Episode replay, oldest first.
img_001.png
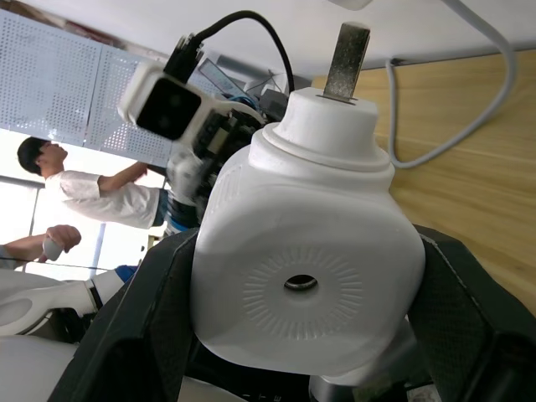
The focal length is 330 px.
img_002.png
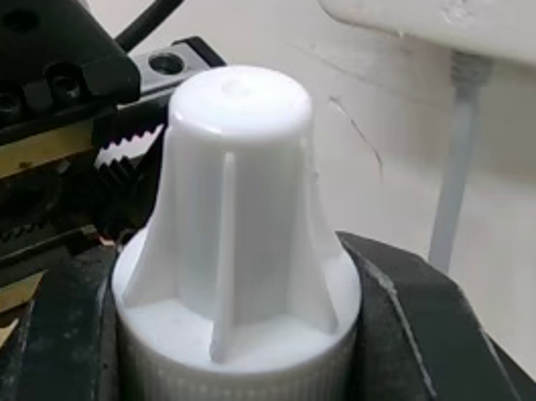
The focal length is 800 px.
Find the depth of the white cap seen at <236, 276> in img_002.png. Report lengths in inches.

I'd estimate 2.9 inches.

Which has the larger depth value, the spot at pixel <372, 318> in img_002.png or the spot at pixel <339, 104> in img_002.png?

My answer is the spot at pixel <339, 104> in img_002.png.

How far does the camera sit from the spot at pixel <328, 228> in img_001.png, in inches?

About 2.9 inches from the camera.

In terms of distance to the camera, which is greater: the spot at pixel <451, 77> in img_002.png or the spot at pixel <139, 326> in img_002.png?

It's the spot at pixel <451, 77> in img_002.png.

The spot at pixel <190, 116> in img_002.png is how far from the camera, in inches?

The spot at pixel <190, 116> in img_002.png sits about 2.7 inches away.

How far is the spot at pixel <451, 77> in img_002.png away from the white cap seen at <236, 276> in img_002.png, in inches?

About 7.5 inches apart.

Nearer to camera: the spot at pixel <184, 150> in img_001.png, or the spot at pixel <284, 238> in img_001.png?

I'd say the spot at pixel <284, 238> in img_001.png.

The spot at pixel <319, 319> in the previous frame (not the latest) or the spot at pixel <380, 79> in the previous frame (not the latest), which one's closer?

It's the spot at pixel <319, 319> in the previous frame (not the latest).

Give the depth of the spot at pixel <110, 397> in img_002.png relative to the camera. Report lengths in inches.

The camera is 2.8 inches from the spot at pixel <110, 397> in img_002.png.

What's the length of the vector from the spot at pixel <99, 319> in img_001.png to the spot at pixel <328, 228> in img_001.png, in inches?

roughly 2.0 inches

